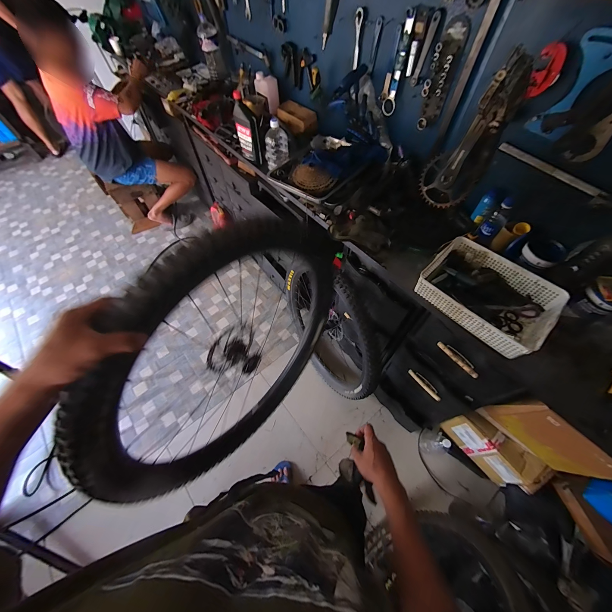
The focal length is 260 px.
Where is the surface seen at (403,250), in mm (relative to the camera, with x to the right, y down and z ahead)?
(337, -193, 892)

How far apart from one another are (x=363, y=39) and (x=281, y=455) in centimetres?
176.9

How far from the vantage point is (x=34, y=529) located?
3.673ft

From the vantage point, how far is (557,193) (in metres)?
0.714

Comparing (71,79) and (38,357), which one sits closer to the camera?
(38,357)

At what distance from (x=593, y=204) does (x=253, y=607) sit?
1.021 meters

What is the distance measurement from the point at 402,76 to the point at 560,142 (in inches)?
20.15

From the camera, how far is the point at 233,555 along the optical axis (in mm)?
265

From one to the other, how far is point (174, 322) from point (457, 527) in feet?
5.762

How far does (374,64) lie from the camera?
91.1cm

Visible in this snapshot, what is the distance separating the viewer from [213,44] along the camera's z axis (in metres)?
1.384

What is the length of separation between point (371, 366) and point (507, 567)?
0.702m

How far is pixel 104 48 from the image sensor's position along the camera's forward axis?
6.068 feet

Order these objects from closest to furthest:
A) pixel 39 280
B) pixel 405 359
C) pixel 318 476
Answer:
pixel 405 359 < pixel 318 476 < pixel 39 280

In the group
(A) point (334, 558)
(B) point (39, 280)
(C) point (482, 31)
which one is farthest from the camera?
(B) point (39, 280)

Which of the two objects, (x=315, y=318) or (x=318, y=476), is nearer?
(x=315, y=318)

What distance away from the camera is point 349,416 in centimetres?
140.5

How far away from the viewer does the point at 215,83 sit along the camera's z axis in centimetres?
148.2

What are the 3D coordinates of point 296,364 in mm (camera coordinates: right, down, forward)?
(-36, 216, 947)

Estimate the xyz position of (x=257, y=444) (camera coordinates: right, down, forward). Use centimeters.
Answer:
(-25.3, 71.5, 133.8)

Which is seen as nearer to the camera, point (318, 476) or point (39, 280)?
point (318, 476)

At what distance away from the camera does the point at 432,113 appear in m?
0.847

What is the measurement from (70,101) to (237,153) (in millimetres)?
1084
